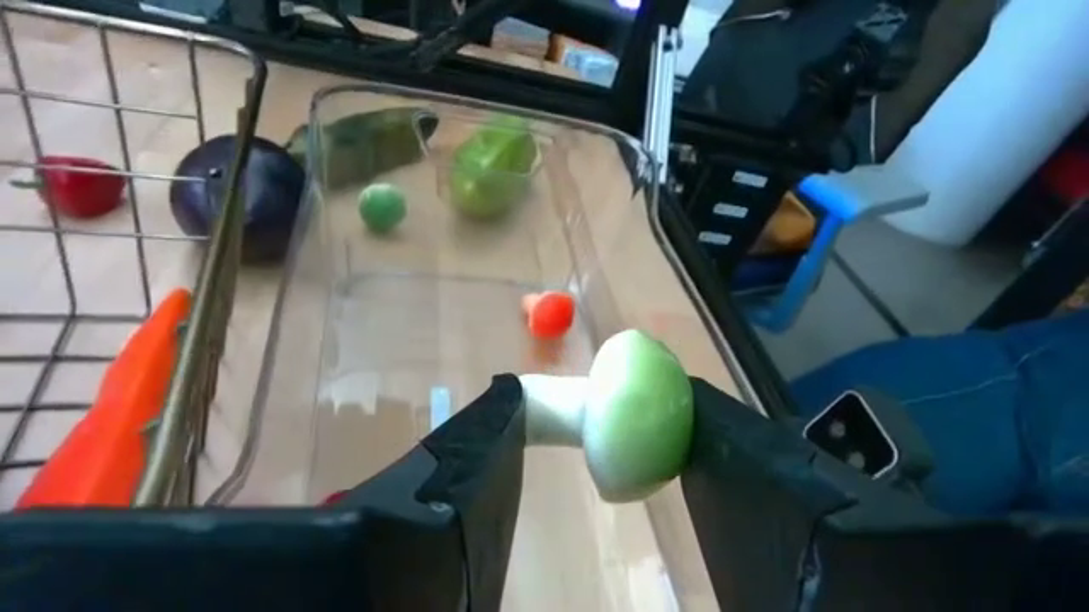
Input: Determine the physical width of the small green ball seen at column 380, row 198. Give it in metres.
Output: 0.028 metres
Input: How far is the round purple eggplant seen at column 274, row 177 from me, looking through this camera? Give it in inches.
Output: 11.4 inches
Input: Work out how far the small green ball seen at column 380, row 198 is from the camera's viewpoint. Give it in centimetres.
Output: 34.8 centimetres
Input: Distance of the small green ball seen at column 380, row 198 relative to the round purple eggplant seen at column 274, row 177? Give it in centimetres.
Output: 7.0 centimetres
